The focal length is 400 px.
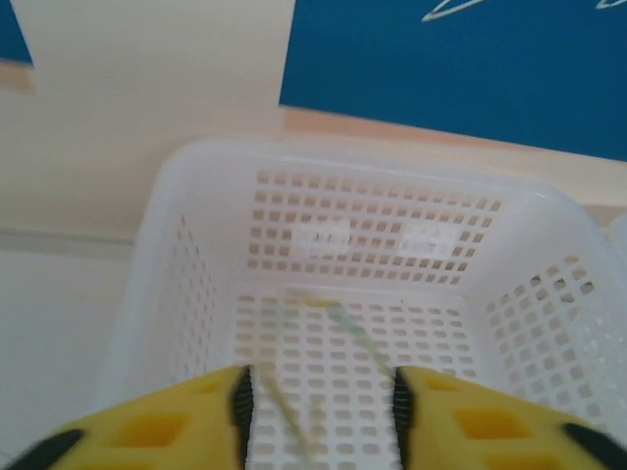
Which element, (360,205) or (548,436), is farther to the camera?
(360,205)

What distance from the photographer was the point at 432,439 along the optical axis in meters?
0.06

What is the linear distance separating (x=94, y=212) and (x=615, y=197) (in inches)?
14.83

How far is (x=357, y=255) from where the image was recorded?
283 millimetres

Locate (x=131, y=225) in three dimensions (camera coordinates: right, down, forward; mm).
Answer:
(-133, -7, 291)

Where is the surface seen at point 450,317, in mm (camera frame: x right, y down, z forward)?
(103, 62, 299)

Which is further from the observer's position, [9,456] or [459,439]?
[9,456]

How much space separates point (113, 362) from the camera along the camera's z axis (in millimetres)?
143

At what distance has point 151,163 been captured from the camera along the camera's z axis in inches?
9.85

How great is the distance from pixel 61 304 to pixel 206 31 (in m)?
0.19

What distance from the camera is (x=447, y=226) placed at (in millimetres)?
273

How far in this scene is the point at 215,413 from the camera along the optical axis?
69 mm

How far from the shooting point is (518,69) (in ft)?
0.69

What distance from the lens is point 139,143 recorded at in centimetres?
23.9

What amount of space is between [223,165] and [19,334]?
16.2 cm

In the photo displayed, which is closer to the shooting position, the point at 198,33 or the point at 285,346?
the point at 198,33

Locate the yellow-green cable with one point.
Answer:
(286, 414)

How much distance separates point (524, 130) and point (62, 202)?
306mm
